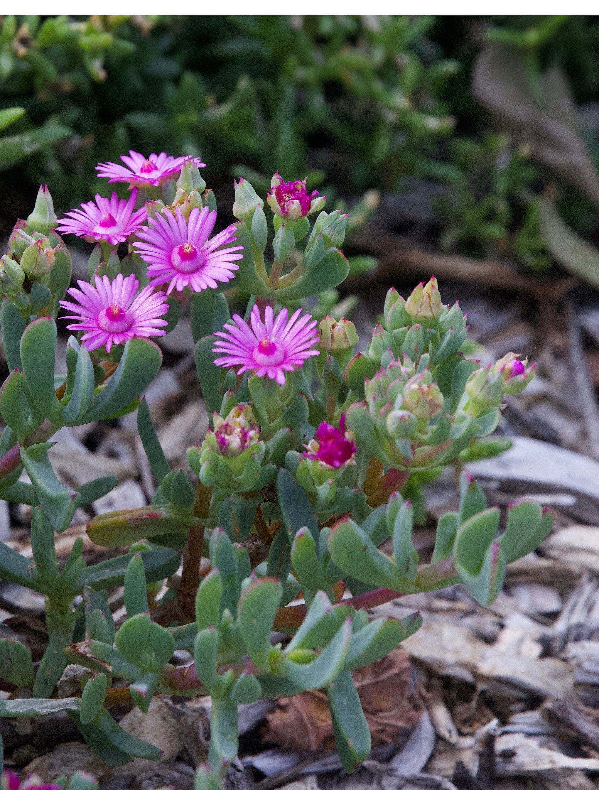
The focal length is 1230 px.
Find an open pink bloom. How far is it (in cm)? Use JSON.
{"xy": [144, 169], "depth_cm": 35.4}
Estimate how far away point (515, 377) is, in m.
0.31
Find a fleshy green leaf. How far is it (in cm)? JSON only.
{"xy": [41, 366], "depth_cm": 31.5}
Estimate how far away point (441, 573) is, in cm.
30.8
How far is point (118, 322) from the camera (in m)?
0.32
